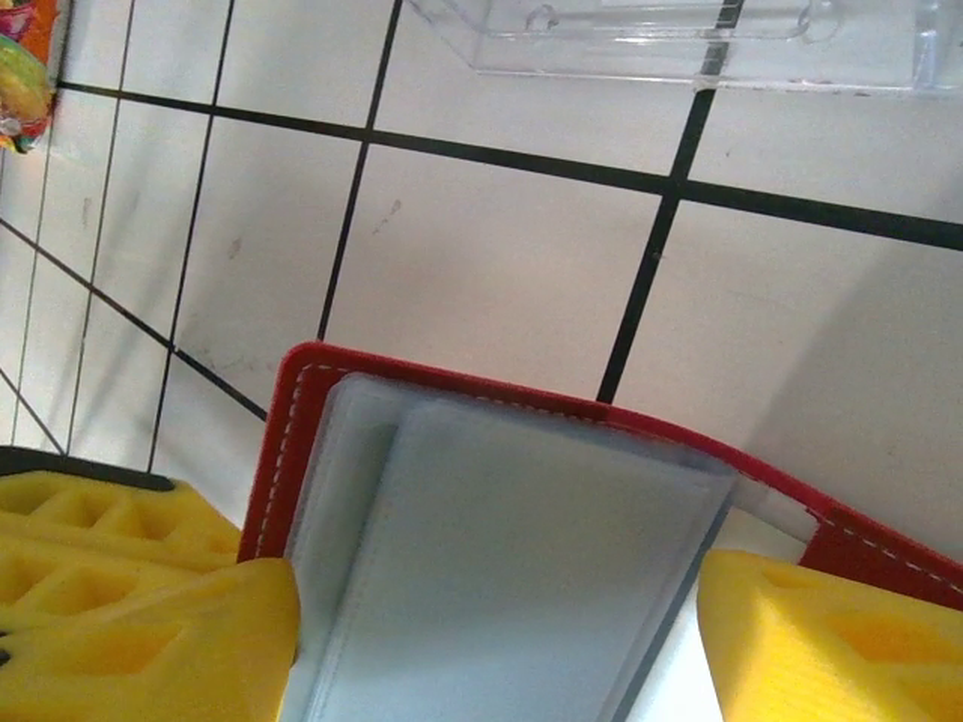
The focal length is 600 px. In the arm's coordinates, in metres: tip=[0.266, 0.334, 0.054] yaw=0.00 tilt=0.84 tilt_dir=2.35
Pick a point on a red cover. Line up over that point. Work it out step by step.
Red cover: pixel (853, 548)
Going straight down, the gripper lands at: (500, 584)
Offset right in the picture ≈ 0.044 m
Offset up in the picture ≈ 0.004 m
Picture right, in the arm's axes = (cos(yaw), sin(yaw)) = (cos(0.00), sin(0.00)) = (1.000, 0.000)
Picture up, in the arm's axes = (-sin(yaw), cos(yaw)) = (0.000, 1.000)
Move = offset right · picture right + offset up · picture up = 0.044 · (1.000, 0.000) + 0.004 · (0.000, 1.000) = (0.044, 0.004) m
New position = tip + move = (0.266, 0.334) + (0.044, 0.004) = (0.310, 0.338) m
Length of the move = √(0.044² + 0.004²) = 0.044 m
Lined up before moving (within 0.02 m)? 0.044 ≥ 0.02, so no
